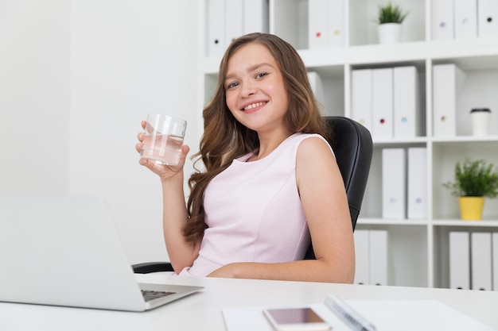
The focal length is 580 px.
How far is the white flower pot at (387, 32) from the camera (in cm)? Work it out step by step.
Endpoints: (377, 33), (401, 33)
True size ≈ 10.1 cm
Apparent size = 401 − 377 = 24 px
Distance = focal length × true size ÷ apparent size = 580 × 10.1 ÷ 24 = 244.1 cm
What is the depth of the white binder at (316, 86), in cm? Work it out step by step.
Endpoints: (312, 71), (322, 105)
True size ≈ 16.2 cm
Apparent size = √((322 − 312)² + (105 − 71)²) = 35 px
Distance = focal length × true size ÷ apparent size = 580 × 16.2 ÷ 35 = 268.5 cm
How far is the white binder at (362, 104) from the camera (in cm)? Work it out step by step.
Endpoints: (370, 69), (370, 132)
True size ≈ 27.4 cm
Apparent size = 132 − 69 = 63 px
Distance = focal length × true size ÷ apparent size = 580 × 27.4 ÷ 63 = 252.3 cm
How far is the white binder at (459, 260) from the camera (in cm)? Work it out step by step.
Endpoints: (460, 231), (459, 288)
True size ≈ 23.8 cm
Apparent size = √((460 − 459)² + (288 − 231)²) = 57 px
Distance = focal length × true size ÷ apparent size = 580 × 23.8 ÷ 57 = 242.2 cm
